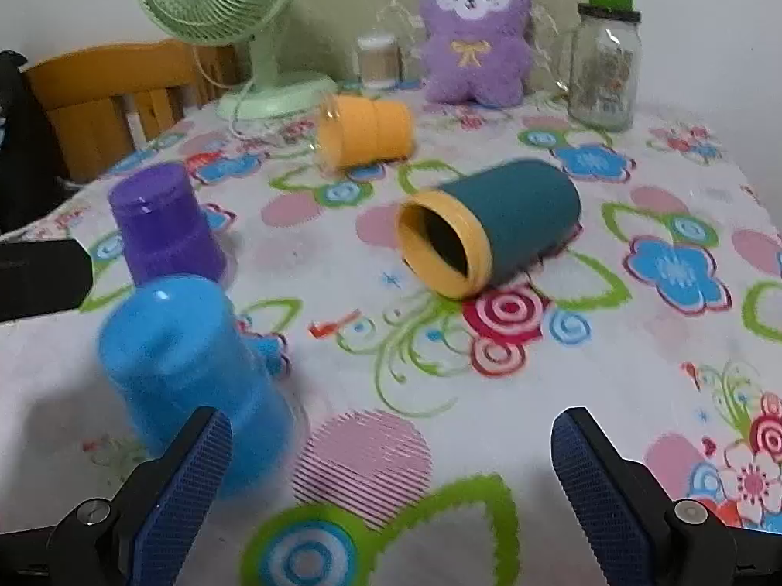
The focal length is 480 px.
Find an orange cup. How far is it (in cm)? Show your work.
Pixel: (357, 132)
Opposite edges: (365, 97), (365, 164)
Span in the image = 164 - 97 = 67 px
True span ~ 5.9 cm
Distance = focal length * true span / span in the image = 480 * 5.9 / 67 = 42.3 cm
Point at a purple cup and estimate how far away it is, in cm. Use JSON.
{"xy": [163, 227], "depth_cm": 25.5}
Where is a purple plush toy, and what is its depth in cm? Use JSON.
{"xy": [478, 3], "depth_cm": 49.0}
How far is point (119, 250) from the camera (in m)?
0.353
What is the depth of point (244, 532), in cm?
17.2
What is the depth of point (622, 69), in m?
0.433
